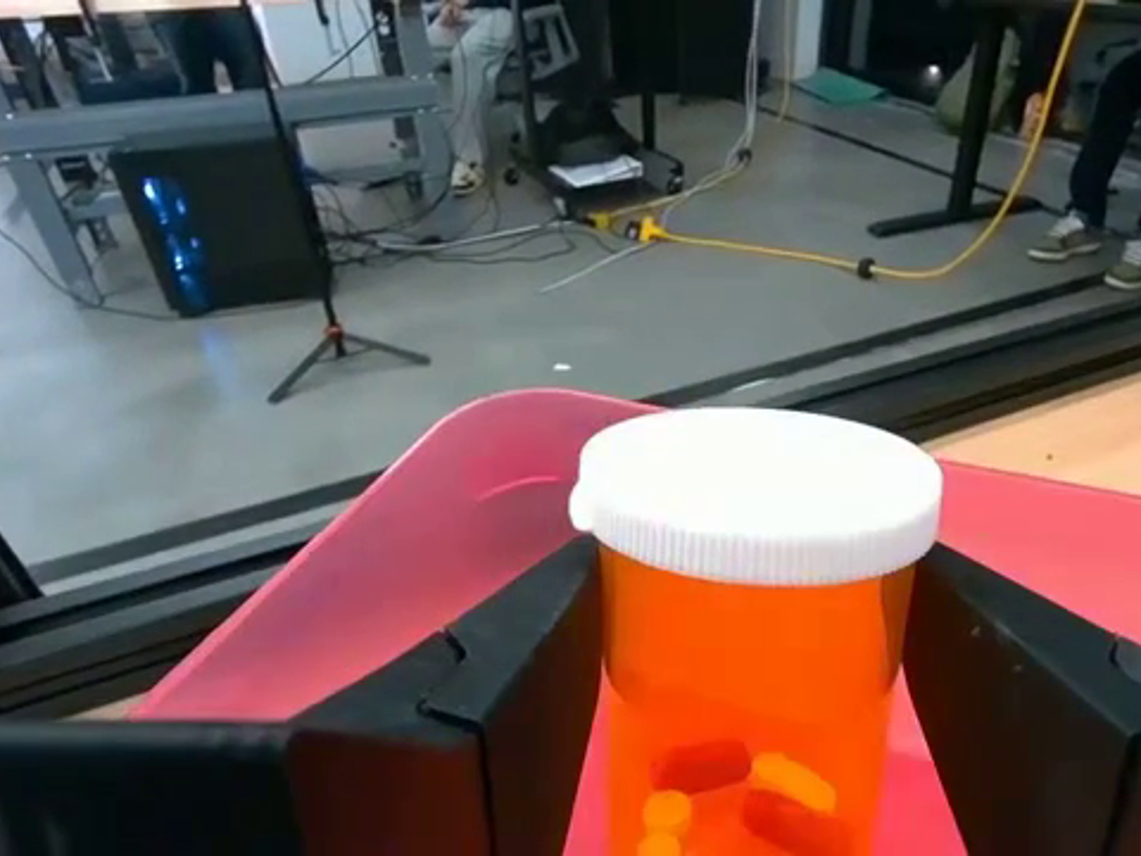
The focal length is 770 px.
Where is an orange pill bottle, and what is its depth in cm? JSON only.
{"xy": [757, 512], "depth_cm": 8.4}
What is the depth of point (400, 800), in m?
0.047
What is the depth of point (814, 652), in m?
0.086
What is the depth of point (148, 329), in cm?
213.6
